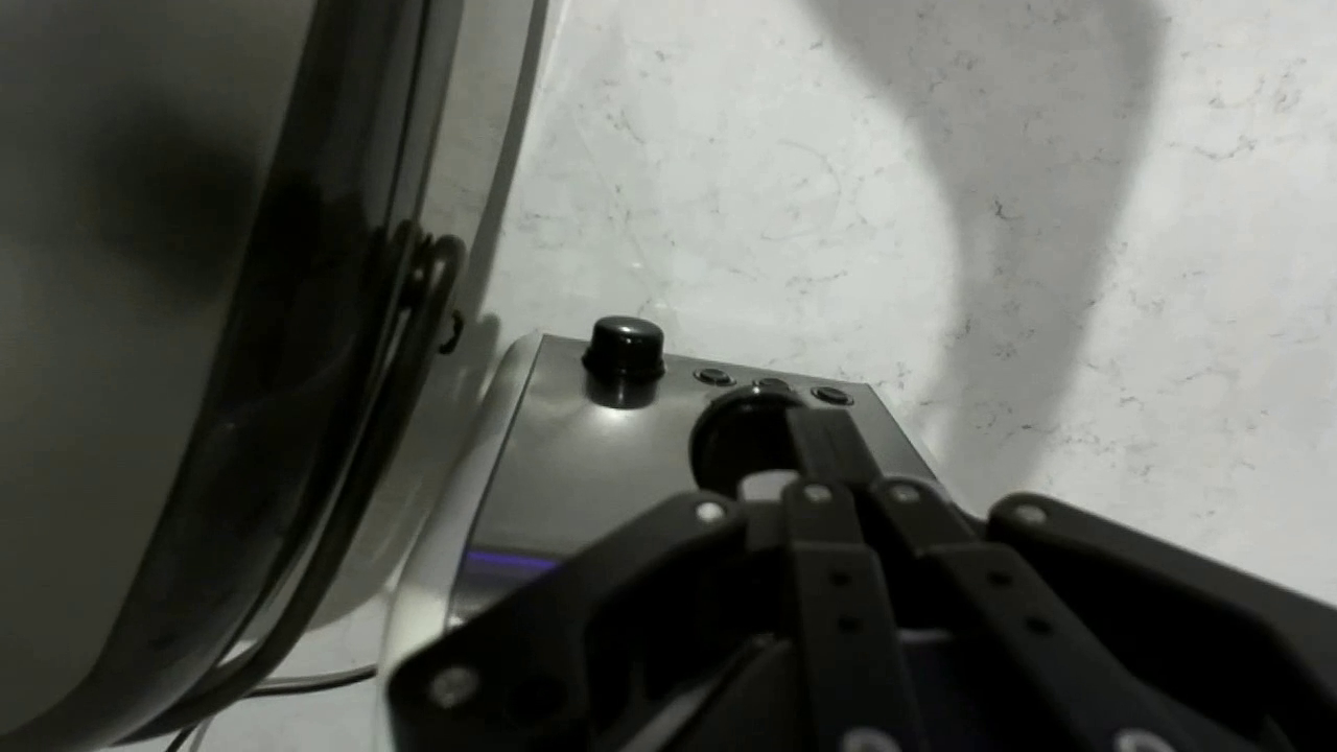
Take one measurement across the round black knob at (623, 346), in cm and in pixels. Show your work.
Real size ≈ 2.3 cm
Opposite edges: (623, 316), (623, 381)
Size in the image = 381 − 316 = 65 px
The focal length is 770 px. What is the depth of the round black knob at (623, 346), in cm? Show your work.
Depth = focal length × real size / size in the image = 770 × 2.3 / 65 = 27.2 cm
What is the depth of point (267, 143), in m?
0.12
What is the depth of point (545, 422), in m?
0.23
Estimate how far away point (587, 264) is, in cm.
30.8
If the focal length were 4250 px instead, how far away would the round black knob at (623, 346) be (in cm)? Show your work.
Depth = focal length × real size / size in the image = 4250 × 2.3 / 65 = 150.4 cm
